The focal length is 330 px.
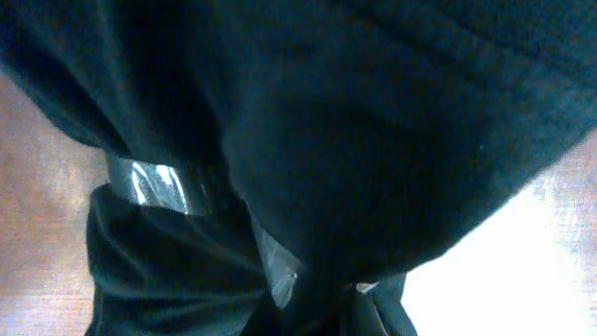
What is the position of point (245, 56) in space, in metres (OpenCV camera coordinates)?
(-0.016, -0.033, 0.097)

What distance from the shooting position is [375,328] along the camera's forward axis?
0.06m

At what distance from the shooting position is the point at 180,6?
0.305ft

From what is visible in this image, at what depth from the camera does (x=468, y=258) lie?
0.379 feet

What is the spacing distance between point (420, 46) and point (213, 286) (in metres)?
0.11

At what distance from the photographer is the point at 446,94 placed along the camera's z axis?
0.09 meters

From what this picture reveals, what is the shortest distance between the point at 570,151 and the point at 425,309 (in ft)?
0.24

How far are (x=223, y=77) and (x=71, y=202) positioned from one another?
78mm

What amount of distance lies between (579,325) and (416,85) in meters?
0.11

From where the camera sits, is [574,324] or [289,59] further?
[574,324]

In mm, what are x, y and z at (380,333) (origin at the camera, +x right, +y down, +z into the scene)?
(15, 31, 60)

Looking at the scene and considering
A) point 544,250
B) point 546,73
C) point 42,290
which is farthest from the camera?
point 42,290

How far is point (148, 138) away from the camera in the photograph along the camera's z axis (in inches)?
4.10

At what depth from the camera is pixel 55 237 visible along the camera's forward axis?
0.425 ft

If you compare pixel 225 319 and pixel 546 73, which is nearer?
pixel 546 73

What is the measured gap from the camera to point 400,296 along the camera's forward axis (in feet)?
0.40

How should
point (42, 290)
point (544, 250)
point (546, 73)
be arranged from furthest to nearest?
point (42, 290) → point (544, 250) → point (546, 73)

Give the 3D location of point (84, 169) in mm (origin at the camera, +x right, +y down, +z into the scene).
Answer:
(-77, 1, 116)

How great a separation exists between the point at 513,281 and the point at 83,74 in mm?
163

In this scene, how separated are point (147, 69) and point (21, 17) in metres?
0.04

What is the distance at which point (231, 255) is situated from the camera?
0.392 feet

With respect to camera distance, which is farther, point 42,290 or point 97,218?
point 42,290

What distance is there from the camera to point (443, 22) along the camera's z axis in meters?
0.09
